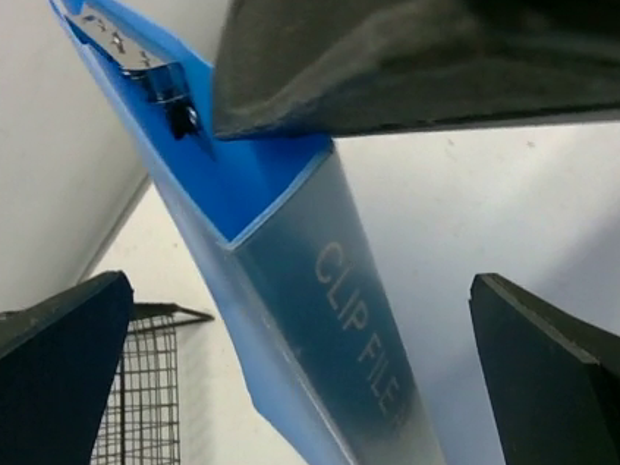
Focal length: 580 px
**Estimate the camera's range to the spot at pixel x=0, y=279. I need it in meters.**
Around 0.629 m.

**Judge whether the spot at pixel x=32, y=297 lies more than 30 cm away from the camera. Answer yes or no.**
yes

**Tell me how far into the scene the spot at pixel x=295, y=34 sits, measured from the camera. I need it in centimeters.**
Its depth is about 6.9 cm.

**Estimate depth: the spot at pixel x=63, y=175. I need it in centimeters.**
Somewhere near 57.4 cm.

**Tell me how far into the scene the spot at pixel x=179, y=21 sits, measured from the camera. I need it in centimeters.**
The camera is 51.6 cm from the spot at pixel x=179, y=21.

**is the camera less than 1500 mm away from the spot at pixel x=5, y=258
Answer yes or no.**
yes

